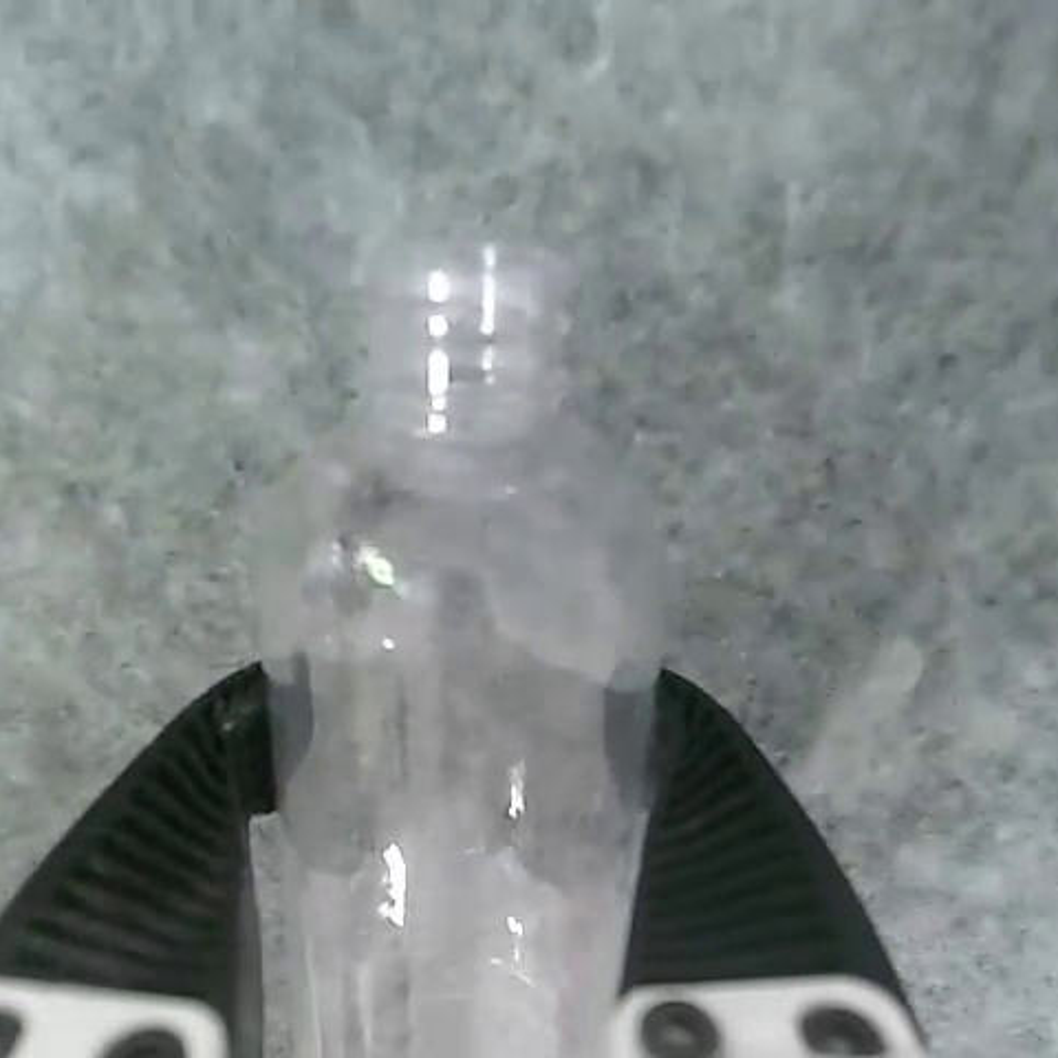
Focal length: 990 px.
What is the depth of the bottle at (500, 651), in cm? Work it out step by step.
Real size ≈ 4.9 cm
Opposite edges: (263, 651), (660, 651)
Size in pixels = 660 - 263 = 397 px
Depth = focal length × real size / size in pixels = 990 × 4.9 / 397 = 12.2 cm
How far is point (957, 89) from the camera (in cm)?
10.2
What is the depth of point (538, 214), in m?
0.108
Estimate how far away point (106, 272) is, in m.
0.113
